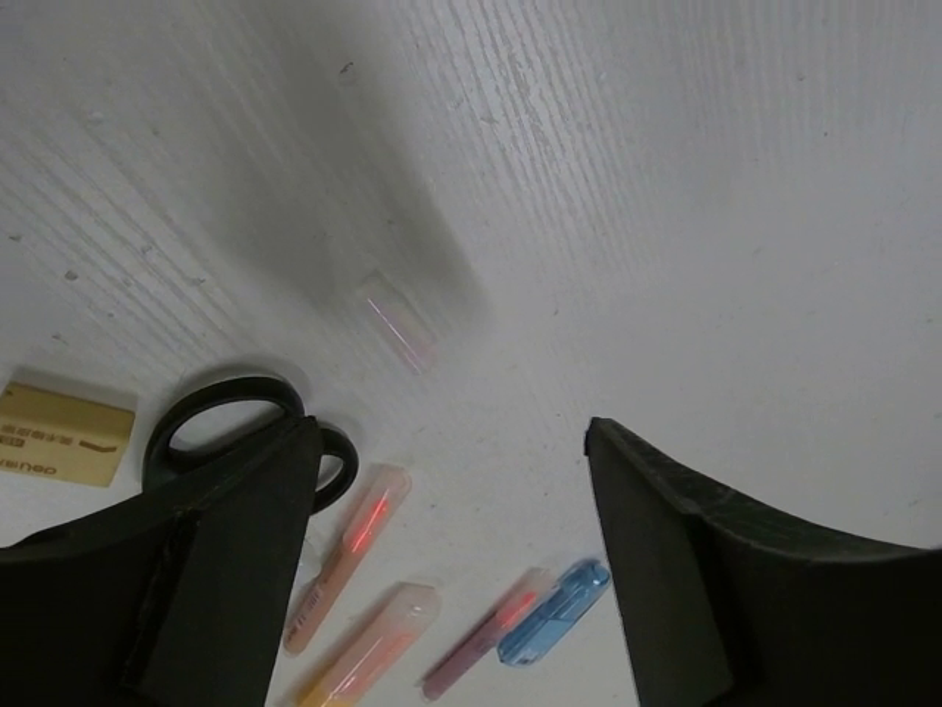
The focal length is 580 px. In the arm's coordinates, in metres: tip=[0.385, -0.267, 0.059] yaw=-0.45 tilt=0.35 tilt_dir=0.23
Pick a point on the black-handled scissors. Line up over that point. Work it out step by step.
Black-handled scissors: at (165, 463)
Going straight down, the gripper lands at: (420, 335)
Offset right in the picture: about -0.084 m
Offset up in the picture: about -0.029 m
Picture right, in the arm's axes = (cos(yaw), sin(yaw)) = (cos(-0.45), sin(-0.45)) = (0.900, -0.435)
Picture up, in the arm's axes = (-sin(yaw), cos(yaw)) = (0.435, 0.900)
Move = offset right * picture right + offset up * picture up = -0.084 * (0.900, -0.435) + (-0.029) * (0.435, 0.900) = (-0.088, 0.010) m
Goal = tip + move = (0.385, -0.267) + (-0.088, 0.010) = (0.297, -0.257) m
Distance to move = sqrt((-0.088)^2 + 0.010^2) = 0.089 m
Lined up to begin with (within 0.02 m)? 0.089 >= 0.02, so no
